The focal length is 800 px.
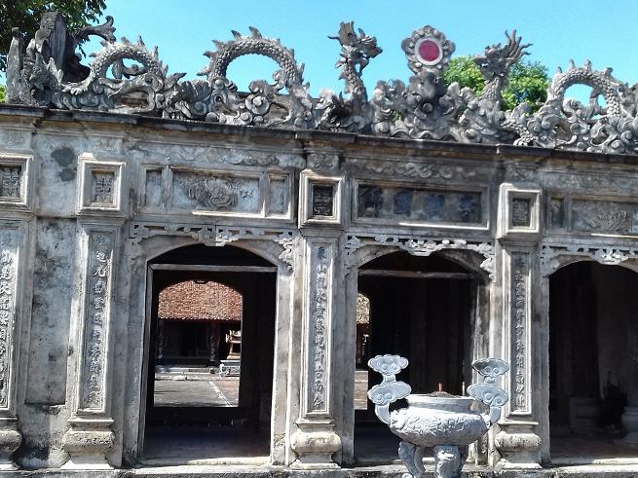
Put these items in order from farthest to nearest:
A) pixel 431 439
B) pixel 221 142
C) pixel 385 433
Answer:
pixel 385 433 > pixel 221 142 > pixel 431 439

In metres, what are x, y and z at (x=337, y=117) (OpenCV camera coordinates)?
(0.23, -1.53, 9.98)

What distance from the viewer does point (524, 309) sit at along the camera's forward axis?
1002 centimetres

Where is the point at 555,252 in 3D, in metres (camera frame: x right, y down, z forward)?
(3.10, 0.18, 10.22)

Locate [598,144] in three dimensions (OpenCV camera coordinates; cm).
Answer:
(373, -126, 1039)

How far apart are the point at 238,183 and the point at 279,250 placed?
3.14ft

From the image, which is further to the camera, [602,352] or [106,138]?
[602,352]

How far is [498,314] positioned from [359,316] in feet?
78.8

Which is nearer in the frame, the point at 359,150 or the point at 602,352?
the point at 359,150

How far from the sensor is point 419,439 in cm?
823

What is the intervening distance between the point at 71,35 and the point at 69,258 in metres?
3.02

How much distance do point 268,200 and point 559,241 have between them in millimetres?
3824

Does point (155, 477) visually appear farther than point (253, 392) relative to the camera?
No

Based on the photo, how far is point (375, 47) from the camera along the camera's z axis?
10105 mm

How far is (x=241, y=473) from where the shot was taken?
917cm

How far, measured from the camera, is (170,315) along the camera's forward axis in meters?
34.9

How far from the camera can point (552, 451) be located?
11.3m

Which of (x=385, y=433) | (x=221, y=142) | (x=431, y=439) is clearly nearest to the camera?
(x=431, y=439)

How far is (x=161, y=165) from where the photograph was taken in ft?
31.5

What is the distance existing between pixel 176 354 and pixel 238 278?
25.8 metres

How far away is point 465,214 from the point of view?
10.2 meters

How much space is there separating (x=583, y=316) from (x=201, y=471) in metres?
8.35

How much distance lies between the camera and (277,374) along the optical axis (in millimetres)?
9647
